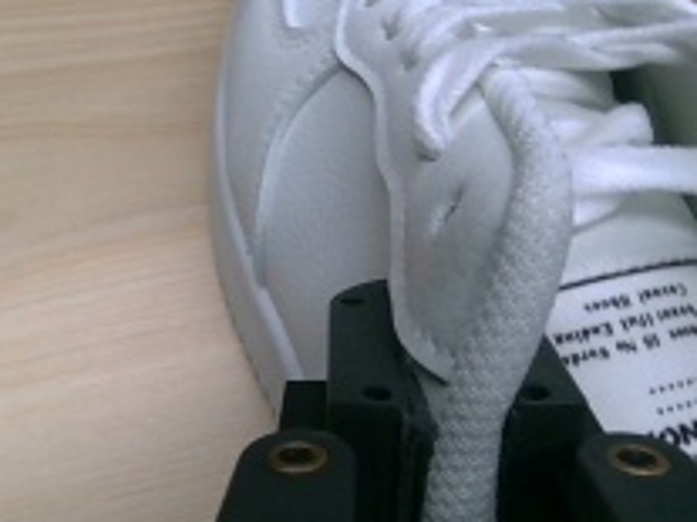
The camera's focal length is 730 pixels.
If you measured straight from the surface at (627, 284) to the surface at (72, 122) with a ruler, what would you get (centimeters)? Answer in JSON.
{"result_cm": 16.2}

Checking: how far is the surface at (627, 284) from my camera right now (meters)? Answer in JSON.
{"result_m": 0.114}

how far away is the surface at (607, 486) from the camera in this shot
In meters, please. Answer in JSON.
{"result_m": 0.068}

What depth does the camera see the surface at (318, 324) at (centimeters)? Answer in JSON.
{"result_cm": 13.9}

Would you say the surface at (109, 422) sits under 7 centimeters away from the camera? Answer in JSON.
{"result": false}

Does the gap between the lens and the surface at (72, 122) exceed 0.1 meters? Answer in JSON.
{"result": true}

